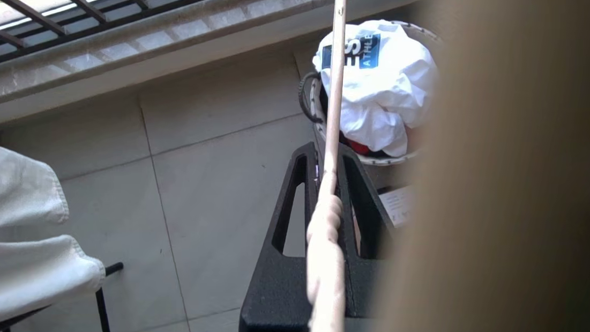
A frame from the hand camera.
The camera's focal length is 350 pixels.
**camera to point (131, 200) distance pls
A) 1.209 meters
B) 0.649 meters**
A) 1.209 meters

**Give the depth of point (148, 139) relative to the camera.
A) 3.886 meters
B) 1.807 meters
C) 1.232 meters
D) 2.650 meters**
C) 1.232 meters

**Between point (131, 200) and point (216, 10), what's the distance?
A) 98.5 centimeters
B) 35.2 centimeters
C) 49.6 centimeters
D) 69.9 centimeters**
D) 69.9 centimeters

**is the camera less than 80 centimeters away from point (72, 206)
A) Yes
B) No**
B) No

